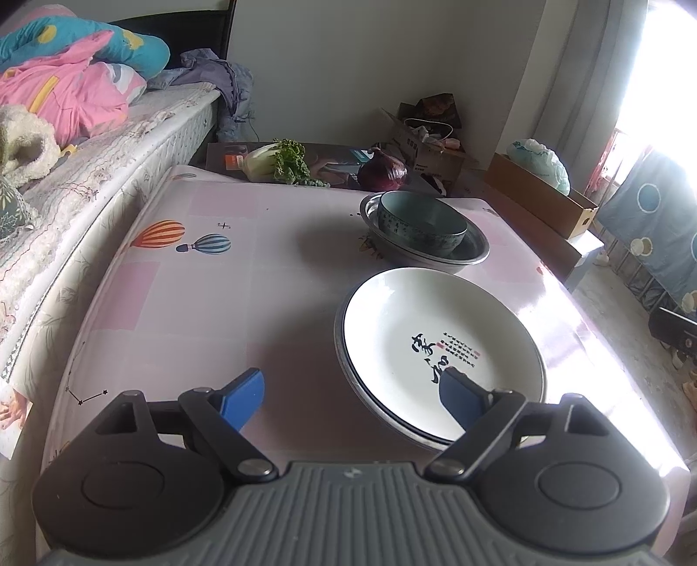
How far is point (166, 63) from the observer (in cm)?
79.9

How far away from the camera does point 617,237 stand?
6.022ft

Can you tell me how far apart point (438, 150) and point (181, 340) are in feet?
5.10

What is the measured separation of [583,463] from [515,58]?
1772 mm

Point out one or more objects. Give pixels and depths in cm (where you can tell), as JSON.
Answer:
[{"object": "teal bowl", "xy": [421, 222]}, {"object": "red onion", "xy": [384, 172], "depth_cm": 61.4}, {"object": "bed", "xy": [87, 144]}, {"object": "metal bowl", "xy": [471, 253], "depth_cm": 37.7}, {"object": "green vegetable", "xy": [279, 163], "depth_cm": 54.7}]

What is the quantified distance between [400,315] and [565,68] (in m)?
1.69

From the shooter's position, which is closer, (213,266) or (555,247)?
(213,266)

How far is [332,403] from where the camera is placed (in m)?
0.24

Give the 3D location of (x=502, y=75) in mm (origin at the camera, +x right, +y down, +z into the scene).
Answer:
(763, -1117, 1224)

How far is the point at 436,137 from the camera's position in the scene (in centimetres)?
153.8

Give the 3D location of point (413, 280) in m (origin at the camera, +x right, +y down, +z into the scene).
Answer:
(0.061, -0.016, 0.316)

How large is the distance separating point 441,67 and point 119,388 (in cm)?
209.1

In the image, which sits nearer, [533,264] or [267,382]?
[267,382]

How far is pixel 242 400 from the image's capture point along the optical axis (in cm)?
10.8

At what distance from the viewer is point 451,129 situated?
153.7cm

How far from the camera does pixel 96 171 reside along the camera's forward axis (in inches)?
13.82

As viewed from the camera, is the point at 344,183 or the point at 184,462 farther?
the point at 344,183

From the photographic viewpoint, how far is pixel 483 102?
1.39 metres
